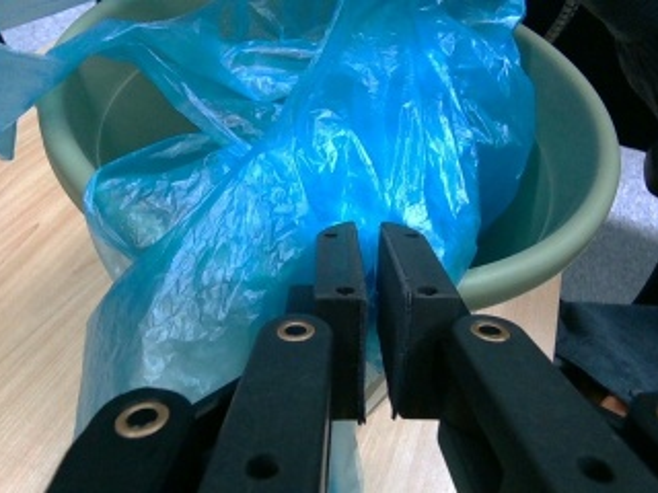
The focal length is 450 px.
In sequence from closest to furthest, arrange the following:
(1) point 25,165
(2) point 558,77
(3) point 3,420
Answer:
(2) point 558,77, (3) point 3,420, (1) point 25,165

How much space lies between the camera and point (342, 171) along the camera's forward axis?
13.5cm

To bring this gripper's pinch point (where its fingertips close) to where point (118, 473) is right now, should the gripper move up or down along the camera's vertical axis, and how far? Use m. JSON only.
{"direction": "down", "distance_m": 0.018}

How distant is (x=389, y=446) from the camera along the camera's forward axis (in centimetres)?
27.9

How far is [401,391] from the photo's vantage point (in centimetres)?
8.3

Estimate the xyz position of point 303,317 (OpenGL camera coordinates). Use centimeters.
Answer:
(-0.4, -1.2, -7.6)

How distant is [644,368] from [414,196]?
33.4 cm

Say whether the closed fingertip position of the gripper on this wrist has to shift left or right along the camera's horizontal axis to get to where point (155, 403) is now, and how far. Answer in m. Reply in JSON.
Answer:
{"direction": "left", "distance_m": 0.032}

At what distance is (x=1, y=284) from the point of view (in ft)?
1.047

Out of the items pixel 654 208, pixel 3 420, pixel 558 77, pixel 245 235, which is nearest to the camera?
pixel 245 235

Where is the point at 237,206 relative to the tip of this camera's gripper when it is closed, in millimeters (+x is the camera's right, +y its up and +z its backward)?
(-33, 18, -4)

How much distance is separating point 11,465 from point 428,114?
0.292m

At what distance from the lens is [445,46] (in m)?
0.172

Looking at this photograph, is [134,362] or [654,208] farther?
[654,208]

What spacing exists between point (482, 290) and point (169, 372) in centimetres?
7.6

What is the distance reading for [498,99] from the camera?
0.569 ft

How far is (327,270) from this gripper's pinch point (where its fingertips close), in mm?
27

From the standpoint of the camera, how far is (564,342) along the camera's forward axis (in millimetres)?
383

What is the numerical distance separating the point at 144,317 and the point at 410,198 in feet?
0.268

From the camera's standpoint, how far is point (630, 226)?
128.2 centimetres

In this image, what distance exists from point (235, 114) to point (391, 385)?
0.126 meters

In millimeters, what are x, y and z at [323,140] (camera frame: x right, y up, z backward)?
(-2, 33, -140)

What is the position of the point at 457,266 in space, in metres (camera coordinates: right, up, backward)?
(0.036, -0.006, -0.127)

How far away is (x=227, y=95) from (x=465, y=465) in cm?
15.4

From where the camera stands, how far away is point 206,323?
0.101 meters

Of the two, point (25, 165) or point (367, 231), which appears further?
point (25, 165)
